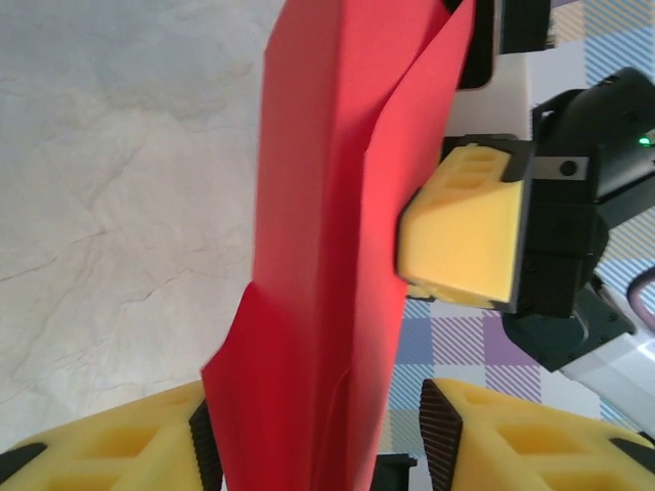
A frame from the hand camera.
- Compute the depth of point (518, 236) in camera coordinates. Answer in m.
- Approximately 0.110 m.
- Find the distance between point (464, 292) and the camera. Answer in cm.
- Approximately 10.7 cm.
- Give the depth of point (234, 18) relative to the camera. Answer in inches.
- Approximately 16.4 in.
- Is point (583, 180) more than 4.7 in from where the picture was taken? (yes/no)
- Yes.
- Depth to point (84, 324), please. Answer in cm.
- Approximately 22.0 cm.
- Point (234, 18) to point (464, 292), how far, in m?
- Approximately 0.419 m.
